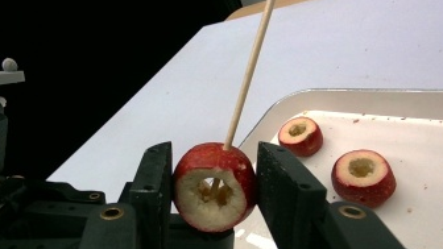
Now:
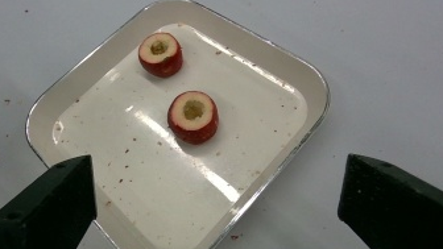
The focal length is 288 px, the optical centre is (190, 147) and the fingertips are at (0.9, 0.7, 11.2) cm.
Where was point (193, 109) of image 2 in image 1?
[357, 170]
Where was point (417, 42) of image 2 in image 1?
out of view
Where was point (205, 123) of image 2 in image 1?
[381, 175]
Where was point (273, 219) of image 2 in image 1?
out of view
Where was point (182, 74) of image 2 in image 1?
[326, 148]
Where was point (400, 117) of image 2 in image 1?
out of view
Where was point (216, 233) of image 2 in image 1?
out of view
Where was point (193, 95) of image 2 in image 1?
[354, 154]
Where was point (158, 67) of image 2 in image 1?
[303, 145]
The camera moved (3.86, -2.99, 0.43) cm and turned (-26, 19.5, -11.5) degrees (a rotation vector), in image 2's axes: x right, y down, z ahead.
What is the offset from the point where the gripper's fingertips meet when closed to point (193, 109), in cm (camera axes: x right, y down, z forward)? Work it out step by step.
Same point in image 1: (357, 170)
Lens distortion: small
With the camera's turn undone = (357, 170) rotated by (26, -19.5, 11.5) degrees = (253, 61)
Parallax in x = 253 - 193 = 60 px
Pixels from centre = 253 - 190 = 63 px
Depth = (focal length * move right - pixels from centre * move ahead) / parallax = (288 * 3.86 - 63 * 0.43) / 60 = (1111.68 - 27.09) / 60 = 1084.59 / 60 = 18.1 cm
Right of the camera = (x - centre x) * depth / focal length = (193 - 190) * 18.1 / 288 = 0.2 cm
Down from the camera = (y - centre y) * depth / focal length = (109 - 147) * 18.1 / 288 = -2.4 cm
From the fingertips = (right, down, depth) - fingertips = (0.2, -2.4, 18.1) - (0.9, 0.7, 11.2) = (-0.7, -3.1, 6.9) cm
Between the fingers? no
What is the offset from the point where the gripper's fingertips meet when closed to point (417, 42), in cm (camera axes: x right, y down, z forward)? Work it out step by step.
Same point in image 1: out of view, so can't triangulate
Depth ~ 18.6 cm
Right of the camera = (x - centre x) * depth / focal length = (417 - 190) * 18.6 / 288 = 14.7 cm
Down from the camera = (y - centre y) * depth / focal length = (42 - 147) * 18.6 / 288 = -6.8 cm
From the fingertips = (right, down, depth) - fingertips = (14.7, -6.8, 18.6) - (0.9, 0.7, 11.2) = (13.8, -7.5, 7.4) cm
Between the fingers? no
